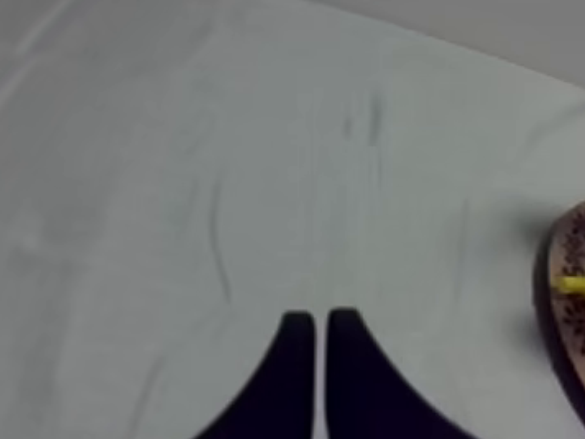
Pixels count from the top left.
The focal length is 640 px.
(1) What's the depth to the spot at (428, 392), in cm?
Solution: About 33.7 cm.
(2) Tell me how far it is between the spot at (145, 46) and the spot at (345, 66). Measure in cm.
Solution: Looks like 18.1 cm.
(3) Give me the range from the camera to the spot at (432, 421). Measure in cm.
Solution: Its depth is about 7.8 cm.
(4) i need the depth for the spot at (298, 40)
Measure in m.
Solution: Depth: 0.581 m.
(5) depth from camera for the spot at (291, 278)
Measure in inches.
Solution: Close to 14.8 in.
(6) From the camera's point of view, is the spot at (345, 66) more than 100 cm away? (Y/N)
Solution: N
